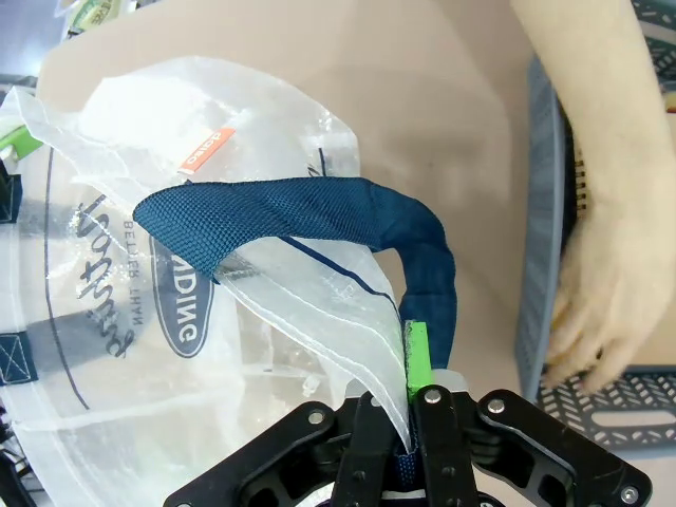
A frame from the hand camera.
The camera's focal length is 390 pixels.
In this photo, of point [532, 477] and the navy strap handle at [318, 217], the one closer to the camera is point [532, 477].
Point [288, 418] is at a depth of 0.099 m.
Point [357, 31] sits 0.252 m from the camera.
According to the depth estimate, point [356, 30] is 0.252 m from the camera.
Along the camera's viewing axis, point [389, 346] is 0.112 m out.
